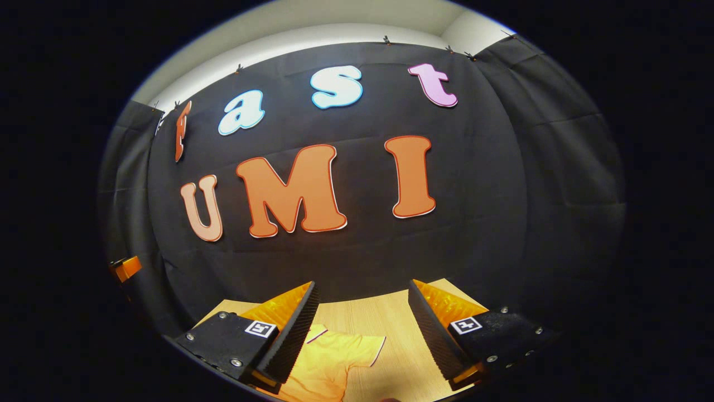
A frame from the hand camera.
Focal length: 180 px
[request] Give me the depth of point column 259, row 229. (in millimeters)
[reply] 559 millimeters
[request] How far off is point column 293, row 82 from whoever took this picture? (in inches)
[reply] 19.0 inches
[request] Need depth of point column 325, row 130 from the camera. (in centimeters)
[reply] 52.3 centimeters
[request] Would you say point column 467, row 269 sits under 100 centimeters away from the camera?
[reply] yes
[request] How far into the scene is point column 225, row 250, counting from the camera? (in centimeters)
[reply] 56.5 centimeters
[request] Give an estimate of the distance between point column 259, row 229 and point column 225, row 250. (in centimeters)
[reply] 22.4 centimeters
